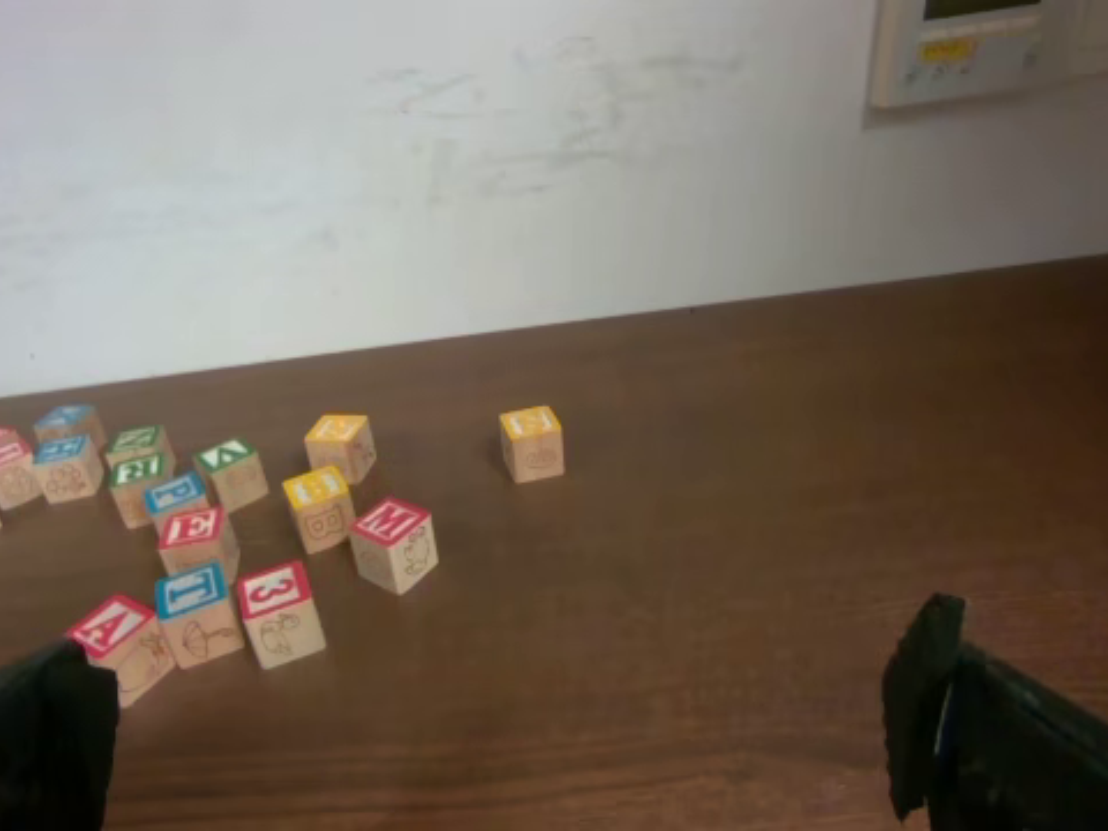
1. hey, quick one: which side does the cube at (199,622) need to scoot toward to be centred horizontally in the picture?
right
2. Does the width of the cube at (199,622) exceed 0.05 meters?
no
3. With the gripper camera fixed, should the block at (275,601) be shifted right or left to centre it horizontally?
right
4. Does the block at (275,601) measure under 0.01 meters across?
no
